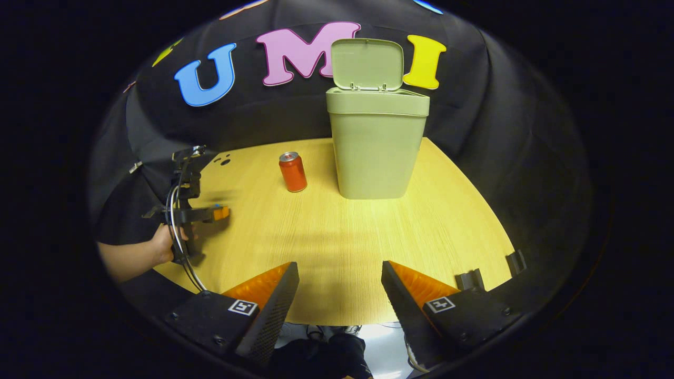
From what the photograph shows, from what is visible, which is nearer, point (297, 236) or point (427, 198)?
point (297, 236)

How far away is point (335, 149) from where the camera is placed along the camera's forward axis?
1.186 feet

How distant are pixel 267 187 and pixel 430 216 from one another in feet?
1.59

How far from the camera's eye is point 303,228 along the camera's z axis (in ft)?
1.26

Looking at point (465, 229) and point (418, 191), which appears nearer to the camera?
point (465, 229)

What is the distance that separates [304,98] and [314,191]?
1.347ft

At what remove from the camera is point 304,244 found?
350 millimetres

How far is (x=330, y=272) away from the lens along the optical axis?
0.971ft

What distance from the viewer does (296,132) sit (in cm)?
69.0

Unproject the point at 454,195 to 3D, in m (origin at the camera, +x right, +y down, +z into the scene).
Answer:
(0.349, 0.002, 0.418)

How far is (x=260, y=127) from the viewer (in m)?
0.65

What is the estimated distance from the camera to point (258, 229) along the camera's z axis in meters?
0.39

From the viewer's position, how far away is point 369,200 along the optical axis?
437 millimetres

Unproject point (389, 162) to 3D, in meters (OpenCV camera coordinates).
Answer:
(0.114, -0.080, 0.352)

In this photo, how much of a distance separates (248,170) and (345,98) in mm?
518

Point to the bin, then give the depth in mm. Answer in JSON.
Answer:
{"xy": [376, 142], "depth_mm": 318}

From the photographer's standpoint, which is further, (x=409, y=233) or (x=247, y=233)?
(x=247, y=233)

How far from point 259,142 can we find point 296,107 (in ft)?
0.94
